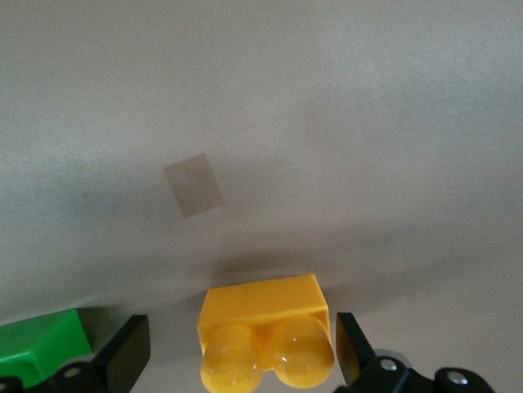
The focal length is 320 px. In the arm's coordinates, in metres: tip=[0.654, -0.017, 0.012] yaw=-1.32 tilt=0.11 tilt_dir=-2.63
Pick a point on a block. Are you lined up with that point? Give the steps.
Block: pixel (258, 327)
Going straight down, the gripper lands at: (244, 320)
Offset right in the picture ~ 0.007 m
Offset up in the picture ~ 0.003 m
Picture right, in the arm's axes = (cos(yaw), sin(yaw)) = (cos(-1.32), sin(-1.32)) = (0.248, -0.969)
Picture up, in the arm's axes = (-sin(yaw), cos(yaw)) = (0.969, 0.248)
Move = offset right * picture right + offset up * picture up = 0.007 * (0.248, -0.969) + 0.003 * (0.969, 0.248) = (0.005, -0.006) m
New position = tip + move = (0.654, -0.017) + (0.005, -0.006) = (0.659, -0.023) m
Distance to move = sqrt(0.005**2 + (-0.006)**2) = 0.008 m
Lined up (within 0.02 m)? 0.008 < 0.02, so yes
